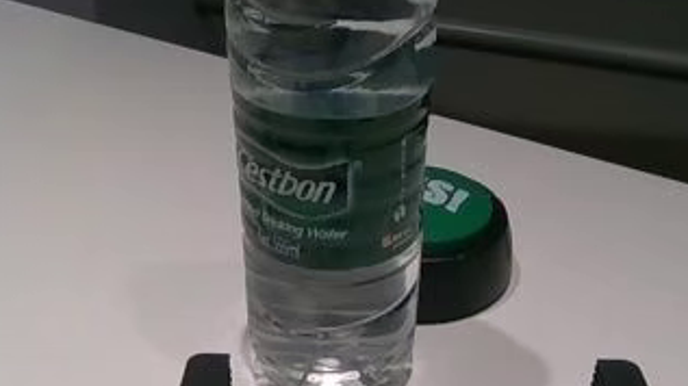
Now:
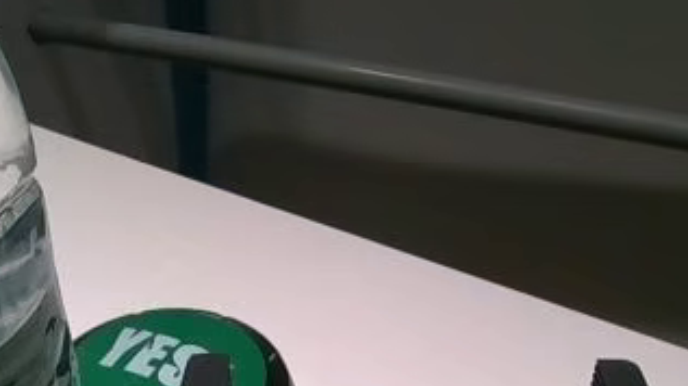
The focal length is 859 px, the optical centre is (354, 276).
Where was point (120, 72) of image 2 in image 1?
hidden
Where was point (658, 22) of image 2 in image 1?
out of view
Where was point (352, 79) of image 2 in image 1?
[462, 32]
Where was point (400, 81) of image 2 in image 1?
[504, 32]
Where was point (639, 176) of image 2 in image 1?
out of view
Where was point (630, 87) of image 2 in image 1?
out of view
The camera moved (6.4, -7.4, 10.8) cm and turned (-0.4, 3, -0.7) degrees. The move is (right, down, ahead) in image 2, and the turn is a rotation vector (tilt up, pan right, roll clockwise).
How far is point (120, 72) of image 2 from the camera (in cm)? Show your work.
Same point in image 1: hidden, so can't triangulate
Estimated depth ≈ 81.4 cm
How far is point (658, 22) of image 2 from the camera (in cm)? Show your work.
Same point in image 1: out of view, so can't triangulate
Estimated depth ≈ 73.9 cm
